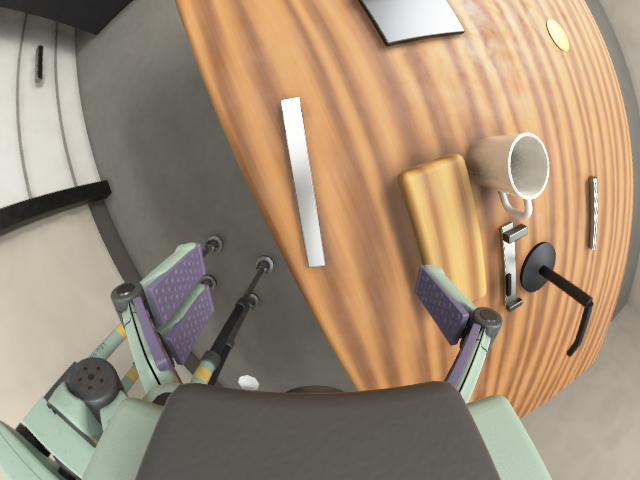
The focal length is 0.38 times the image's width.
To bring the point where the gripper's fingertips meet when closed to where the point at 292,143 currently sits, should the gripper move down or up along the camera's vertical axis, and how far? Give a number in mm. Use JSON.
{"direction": "up", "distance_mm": 137}

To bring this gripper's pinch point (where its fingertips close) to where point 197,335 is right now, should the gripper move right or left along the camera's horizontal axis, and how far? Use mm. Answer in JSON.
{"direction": "left", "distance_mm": 60}

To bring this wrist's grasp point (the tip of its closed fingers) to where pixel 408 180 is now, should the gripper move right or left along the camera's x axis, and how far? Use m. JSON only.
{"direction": "right", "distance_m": 0.105}

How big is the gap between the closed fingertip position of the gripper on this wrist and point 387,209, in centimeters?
20.5

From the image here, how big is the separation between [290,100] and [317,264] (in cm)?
21.2

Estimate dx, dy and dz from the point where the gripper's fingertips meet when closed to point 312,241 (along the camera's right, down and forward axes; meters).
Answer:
(-0.005, -0.020, 0.181)

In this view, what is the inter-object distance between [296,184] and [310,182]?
0.057ft

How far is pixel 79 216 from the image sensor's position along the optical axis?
0.957 meters

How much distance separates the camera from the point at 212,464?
0.47 inches

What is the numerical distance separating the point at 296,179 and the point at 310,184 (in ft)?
0.059

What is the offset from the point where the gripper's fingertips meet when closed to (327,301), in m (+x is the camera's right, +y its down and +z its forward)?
(0.015, 0.068, 0.218)

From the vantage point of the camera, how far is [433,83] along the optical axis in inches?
9.73

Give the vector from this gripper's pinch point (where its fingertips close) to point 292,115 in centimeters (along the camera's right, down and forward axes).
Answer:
(-2.9, -17.1, 13.2)

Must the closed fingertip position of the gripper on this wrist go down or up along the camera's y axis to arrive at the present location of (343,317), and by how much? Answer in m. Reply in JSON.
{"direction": "down", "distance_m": 0.096}

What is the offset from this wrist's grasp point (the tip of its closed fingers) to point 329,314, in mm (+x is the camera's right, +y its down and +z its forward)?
(19, 90, 225)

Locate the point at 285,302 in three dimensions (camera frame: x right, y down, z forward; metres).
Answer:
(-0.195, 0.354, 1.339)

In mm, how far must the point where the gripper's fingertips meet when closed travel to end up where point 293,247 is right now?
196

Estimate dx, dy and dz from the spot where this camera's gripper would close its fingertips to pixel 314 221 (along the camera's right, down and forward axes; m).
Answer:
(-0.003, -0.045, 0.172)

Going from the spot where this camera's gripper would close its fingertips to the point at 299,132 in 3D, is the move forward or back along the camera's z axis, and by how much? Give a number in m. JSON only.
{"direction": "forward", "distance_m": 0.138}

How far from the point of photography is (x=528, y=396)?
47.0 centimetres
